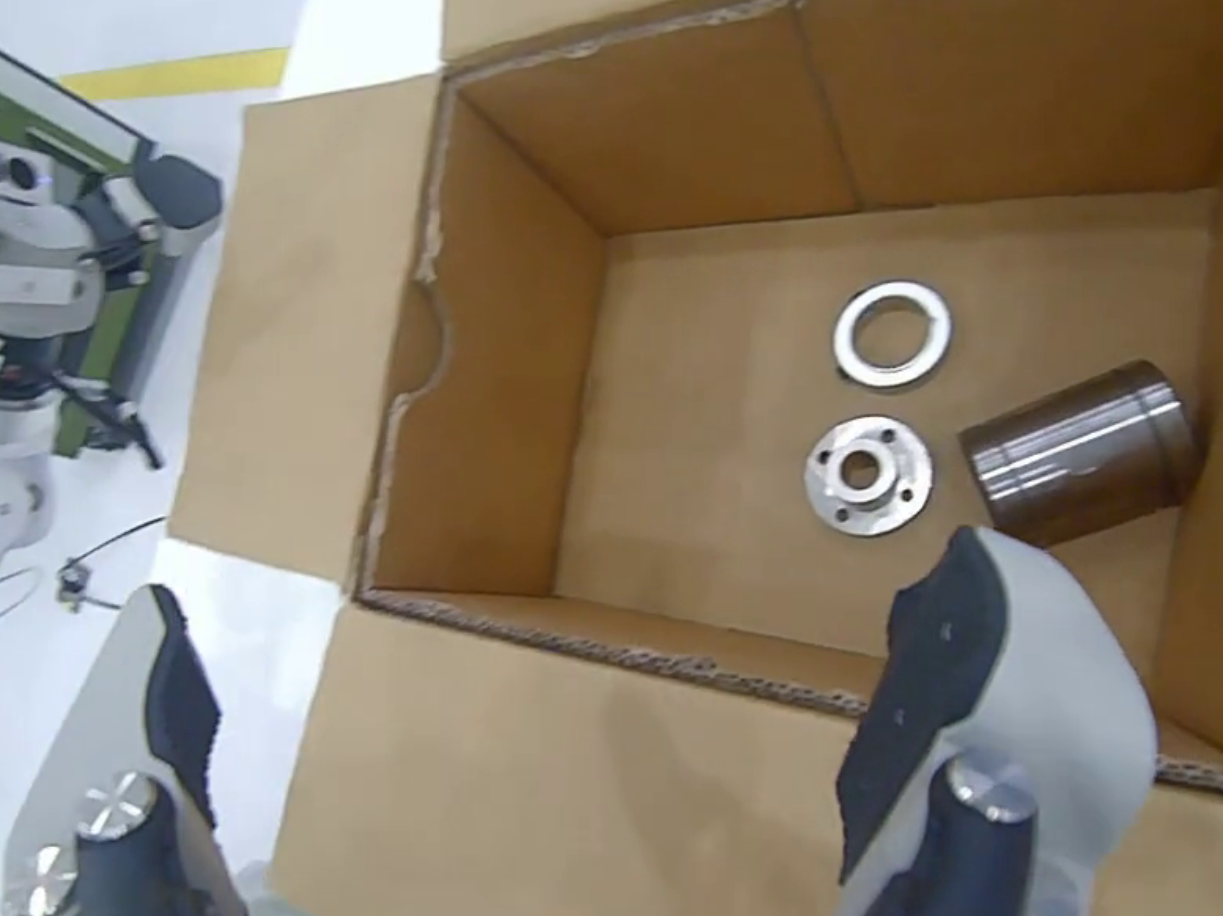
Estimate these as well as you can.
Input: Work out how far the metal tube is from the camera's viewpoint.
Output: 0.269 m
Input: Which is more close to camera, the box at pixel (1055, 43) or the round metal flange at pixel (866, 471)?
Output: The box
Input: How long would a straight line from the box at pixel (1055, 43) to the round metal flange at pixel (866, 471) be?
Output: 0.183 m
